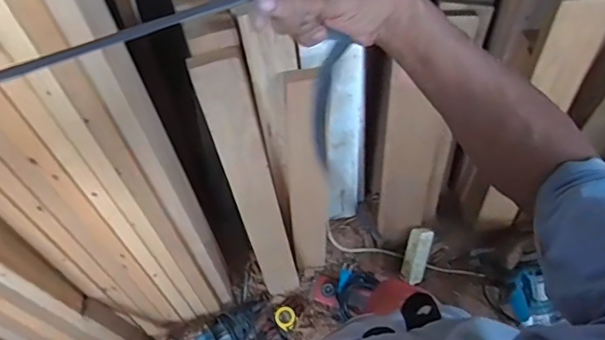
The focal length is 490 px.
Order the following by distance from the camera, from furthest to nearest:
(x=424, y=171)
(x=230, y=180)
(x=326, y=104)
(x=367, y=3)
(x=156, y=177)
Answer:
(x=424, y=171), (x=230, y=180), (x=156, y=177), (x=326, y=104), (x=367, y=3)

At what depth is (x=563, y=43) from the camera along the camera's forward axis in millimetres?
926

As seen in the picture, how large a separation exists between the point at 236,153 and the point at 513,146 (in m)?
0.67

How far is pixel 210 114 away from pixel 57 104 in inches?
11.28

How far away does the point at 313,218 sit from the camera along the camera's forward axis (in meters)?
1.30

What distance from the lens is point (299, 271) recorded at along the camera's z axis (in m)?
1.42

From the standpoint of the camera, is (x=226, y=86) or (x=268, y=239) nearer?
(x=226, y=86)

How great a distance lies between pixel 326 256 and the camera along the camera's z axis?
1.44 meters

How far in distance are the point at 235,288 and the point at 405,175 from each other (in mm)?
582

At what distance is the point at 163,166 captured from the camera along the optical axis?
92.0cm

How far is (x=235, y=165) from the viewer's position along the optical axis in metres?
1.04

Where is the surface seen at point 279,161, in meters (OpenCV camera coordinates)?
(-0.053, -0.020, 1.128)

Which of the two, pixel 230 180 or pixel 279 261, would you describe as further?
pixel 279 261

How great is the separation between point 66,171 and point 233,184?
0.35m

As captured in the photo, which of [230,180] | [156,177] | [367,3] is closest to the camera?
[367,3]

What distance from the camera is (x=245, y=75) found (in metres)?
0.93

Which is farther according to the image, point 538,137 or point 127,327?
point 127,327

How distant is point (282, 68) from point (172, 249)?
1.586ft

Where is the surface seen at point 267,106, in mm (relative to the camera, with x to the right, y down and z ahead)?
(-71, -130, 1004)

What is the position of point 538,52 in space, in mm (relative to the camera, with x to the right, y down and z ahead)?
(475, -237, 992)

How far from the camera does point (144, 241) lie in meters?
1.05

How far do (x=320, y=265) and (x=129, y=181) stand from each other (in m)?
0.71

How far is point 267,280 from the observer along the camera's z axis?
1.41 metres
